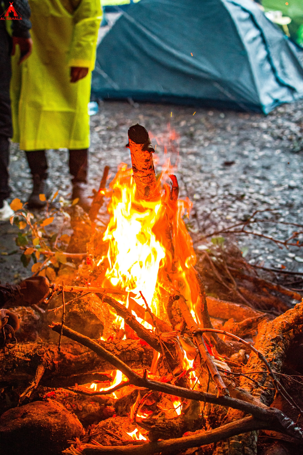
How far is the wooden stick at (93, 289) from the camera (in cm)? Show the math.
Edges: (49, 287), (127, 294)
Real size ≈ 39.2 cm
Apparent size = √((127 - 49)² + (294 - 287)²) = 78 px
Focal length ≈ 370 px
Distance = focal length · real size / apparent size = 370 · 39.2 / 78 = 185.9 cm
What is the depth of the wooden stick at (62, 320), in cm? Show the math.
Edges: (63, 282), (59, 351)
Real size ≈ 29.9 cm
Apparent size = √((63 - 59)² + (351 - 282)²) = 69 px
Distance = focal length · real size / apparent size = 370 · 29.9 / 69 = 160.3 cm
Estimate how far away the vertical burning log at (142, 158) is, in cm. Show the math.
Edges: (134, 125), (153, 201)
Real size ≈ 39.7 cm
Apparent size = √((153 - 134)² + (201 - 125)²) = 78 px
Distance = focal length · real size / apparent size = 370 · 39.7 / 78 = 188.3 cm
